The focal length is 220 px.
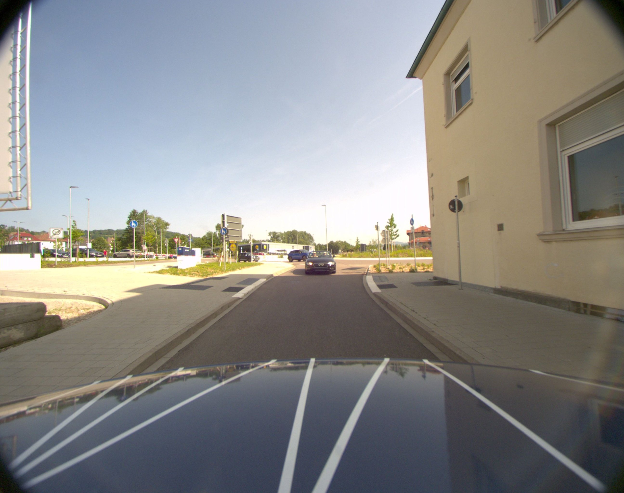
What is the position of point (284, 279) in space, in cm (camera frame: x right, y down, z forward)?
(-151, 162, 1154)

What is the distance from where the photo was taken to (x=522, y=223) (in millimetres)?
4845

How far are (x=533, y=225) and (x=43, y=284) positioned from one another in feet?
47.1

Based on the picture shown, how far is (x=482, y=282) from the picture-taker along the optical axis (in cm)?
608

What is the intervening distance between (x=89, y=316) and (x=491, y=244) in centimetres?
1051

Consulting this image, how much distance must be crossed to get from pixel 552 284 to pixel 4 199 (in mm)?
9812

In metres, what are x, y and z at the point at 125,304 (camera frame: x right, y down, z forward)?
(-5.21, 1.54, 6.09)

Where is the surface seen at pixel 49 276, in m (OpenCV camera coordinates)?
(-10.89, 1.13, 9.05)

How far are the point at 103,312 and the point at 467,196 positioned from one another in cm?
1098

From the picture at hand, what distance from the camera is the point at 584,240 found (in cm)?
390

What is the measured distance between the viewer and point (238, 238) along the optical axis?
26345 millimetres

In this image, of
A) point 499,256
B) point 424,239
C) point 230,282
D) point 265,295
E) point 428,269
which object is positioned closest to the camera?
point 499,256

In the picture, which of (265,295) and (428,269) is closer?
(265,295)

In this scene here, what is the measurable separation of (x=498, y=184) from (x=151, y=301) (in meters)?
9.99

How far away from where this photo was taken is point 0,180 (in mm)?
3524

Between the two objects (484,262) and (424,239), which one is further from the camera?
(424,239)

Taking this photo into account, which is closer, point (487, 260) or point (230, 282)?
point (487, 260)

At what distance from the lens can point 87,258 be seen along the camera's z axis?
1091 inches

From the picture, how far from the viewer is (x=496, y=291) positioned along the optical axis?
5577 mm

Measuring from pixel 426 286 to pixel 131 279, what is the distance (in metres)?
12.1

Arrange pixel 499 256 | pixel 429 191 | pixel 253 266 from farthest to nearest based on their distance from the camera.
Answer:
pixel 253 266 → pixel 429 191 → pixel 499 256

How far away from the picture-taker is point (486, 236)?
5.84 meters

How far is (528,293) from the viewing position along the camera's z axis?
480cm
